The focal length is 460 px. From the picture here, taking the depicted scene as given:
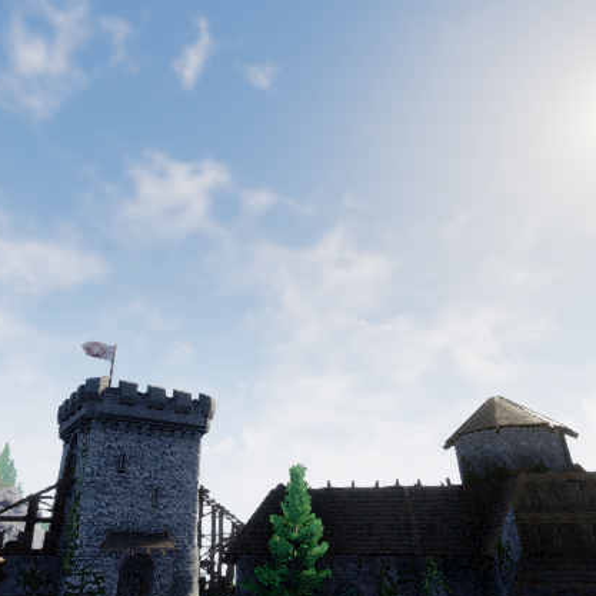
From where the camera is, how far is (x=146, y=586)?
33.0m

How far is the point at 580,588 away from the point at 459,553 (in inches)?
194

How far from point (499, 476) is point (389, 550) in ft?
22.6

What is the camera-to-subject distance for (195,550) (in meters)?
35.7

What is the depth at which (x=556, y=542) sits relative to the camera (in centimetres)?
1935

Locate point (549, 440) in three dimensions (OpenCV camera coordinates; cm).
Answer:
(1273, 761, 2457)

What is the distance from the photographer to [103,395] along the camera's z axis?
35709mm

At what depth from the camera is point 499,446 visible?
24.6 m

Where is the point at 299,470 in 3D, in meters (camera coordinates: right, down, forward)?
(-0.06, 8.66, 22.01)

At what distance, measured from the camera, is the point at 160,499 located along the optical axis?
3557 cm

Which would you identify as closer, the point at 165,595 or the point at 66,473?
the point at 165,595

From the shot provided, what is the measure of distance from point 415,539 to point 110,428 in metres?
24.8

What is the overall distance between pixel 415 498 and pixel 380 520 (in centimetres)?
232

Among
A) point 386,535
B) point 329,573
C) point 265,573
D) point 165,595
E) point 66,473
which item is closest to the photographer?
point 265,573

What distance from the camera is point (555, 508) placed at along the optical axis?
19938mm

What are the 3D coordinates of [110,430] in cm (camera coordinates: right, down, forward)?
(-1541, 1114, 3534)

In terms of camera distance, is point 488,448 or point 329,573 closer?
point 329,573

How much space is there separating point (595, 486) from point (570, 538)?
7.99ft

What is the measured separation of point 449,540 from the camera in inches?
870

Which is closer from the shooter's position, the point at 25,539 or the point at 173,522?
the point at 25,539

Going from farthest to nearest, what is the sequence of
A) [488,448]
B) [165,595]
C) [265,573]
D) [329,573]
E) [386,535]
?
1. [165,595]
2. [488,448]
3. [386,535]
4. [329,573]
5. [265,573]

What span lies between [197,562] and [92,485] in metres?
10.9

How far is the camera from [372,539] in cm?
2248
